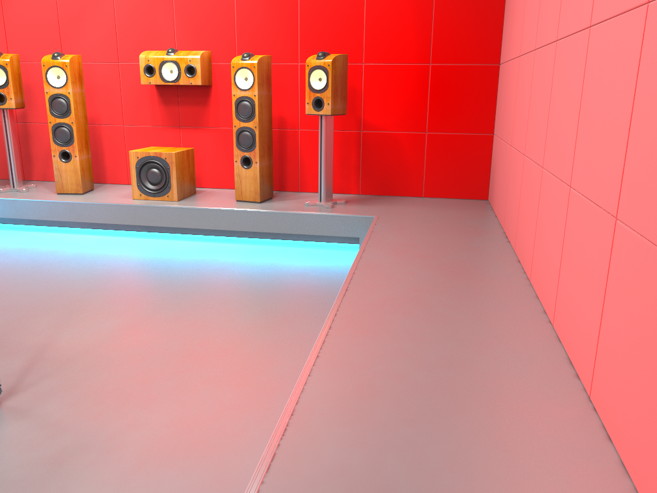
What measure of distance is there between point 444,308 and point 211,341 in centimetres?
100

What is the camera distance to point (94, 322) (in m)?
2.64

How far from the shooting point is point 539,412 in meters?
1.48

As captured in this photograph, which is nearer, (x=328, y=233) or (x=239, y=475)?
(x=239, y=475)

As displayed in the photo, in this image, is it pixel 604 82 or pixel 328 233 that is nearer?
pixel 604 82

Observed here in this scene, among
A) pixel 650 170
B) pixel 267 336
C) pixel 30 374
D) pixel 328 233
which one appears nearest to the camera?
pixel 650 170

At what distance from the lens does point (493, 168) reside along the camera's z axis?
415cm

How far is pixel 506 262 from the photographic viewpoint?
9.13 ft

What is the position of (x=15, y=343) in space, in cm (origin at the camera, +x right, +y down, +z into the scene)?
(-133, 41, 241)

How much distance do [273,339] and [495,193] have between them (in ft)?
7.12

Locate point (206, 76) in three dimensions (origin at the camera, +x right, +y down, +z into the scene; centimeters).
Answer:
(-94, -132, 442)

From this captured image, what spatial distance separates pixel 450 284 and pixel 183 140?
9.89ft

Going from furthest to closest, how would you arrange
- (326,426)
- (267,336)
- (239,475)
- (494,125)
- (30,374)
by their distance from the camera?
(494,125) > (267,336) > (30,374) > (239,475) > (326,426)

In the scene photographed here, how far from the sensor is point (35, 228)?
4.38 meters

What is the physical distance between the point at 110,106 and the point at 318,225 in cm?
221

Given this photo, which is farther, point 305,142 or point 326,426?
point 305,142

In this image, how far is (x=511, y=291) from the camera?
2377 millimetres

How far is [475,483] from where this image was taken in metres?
1.21

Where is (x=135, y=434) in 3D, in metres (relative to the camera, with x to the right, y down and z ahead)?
(-0.61, 0.59, 1.79)

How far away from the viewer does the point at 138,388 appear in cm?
207

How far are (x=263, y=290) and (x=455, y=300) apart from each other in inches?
46.9

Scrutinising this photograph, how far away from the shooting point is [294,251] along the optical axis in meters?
3.84

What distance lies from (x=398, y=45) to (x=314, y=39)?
63 cm
